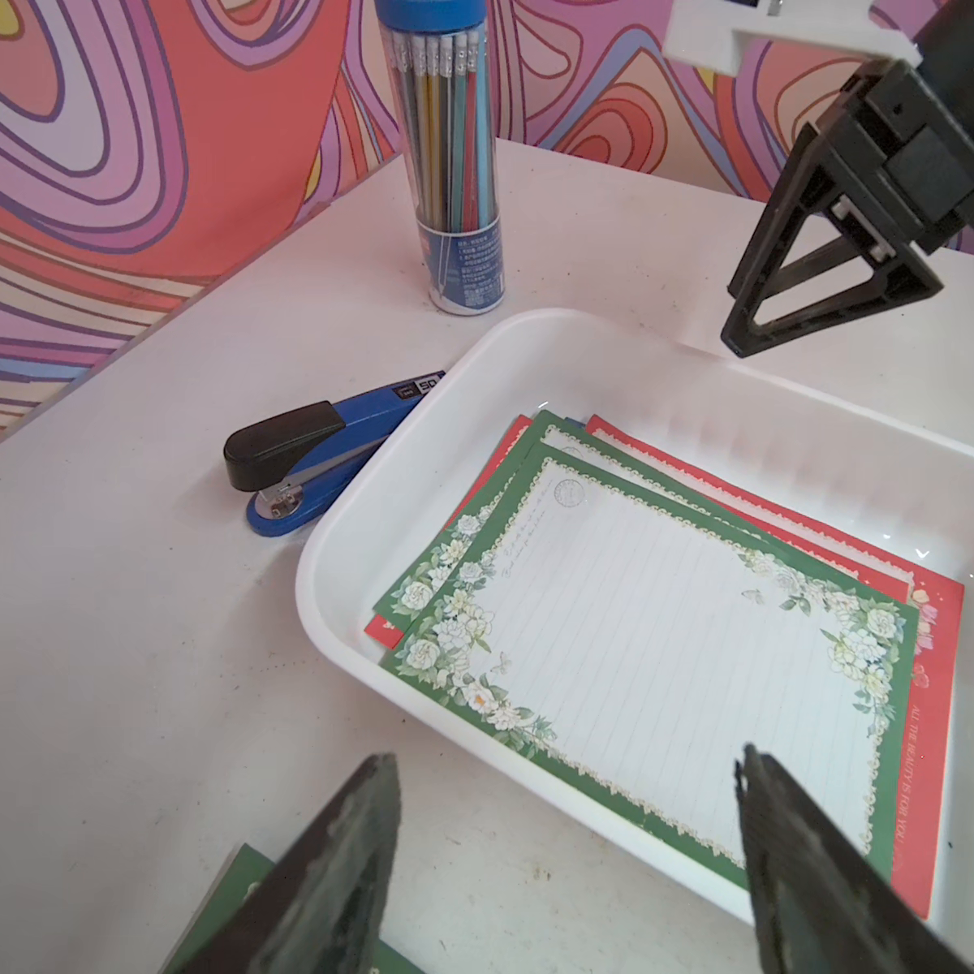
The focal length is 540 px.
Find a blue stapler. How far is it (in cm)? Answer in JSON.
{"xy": [294, 458], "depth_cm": 32.0}
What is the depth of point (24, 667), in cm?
29.1
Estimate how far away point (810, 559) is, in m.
0.33
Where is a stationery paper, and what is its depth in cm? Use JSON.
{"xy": [629, 634], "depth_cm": 30.6}
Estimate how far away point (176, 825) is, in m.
0.25
